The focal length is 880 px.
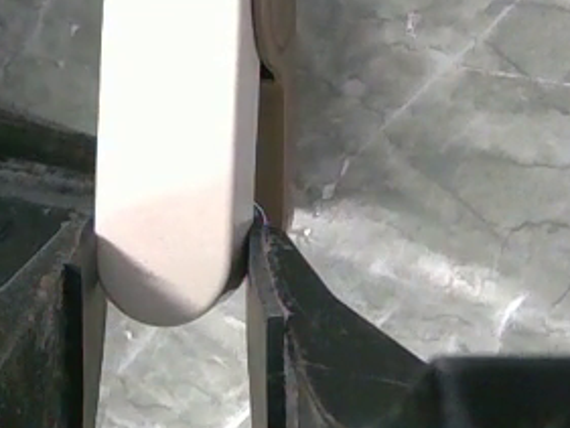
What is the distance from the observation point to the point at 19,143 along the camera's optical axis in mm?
172

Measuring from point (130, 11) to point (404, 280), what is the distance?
82mm

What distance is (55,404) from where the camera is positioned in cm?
11.8

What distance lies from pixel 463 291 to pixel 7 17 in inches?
4.66

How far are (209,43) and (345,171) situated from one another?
2.27 inches

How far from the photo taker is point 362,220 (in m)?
0.181

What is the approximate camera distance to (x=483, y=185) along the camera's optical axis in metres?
0.168

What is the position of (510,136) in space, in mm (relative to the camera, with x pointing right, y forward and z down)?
(40, 163, -14)

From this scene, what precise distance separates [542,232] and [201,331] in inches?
3.20

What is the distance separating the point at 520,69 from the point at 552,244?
33 millimetres

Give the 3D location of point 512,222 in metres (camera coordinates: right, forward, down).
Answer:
(0.042, 0.168, 0.001)

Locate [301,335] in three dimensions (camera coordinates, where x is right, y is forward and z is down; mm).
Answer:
(1, 98, 13)

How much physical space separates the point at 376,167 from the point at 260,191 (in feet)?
0.086

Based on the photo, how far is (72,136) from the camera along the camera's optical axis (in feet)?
0.588

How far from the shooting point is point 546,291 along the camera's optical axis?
170 millimetres

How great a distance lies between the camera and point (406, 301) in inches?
7.20

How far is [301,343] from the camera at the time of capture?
3.73 inches

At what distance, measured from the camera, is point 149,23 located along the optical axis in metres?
0.129
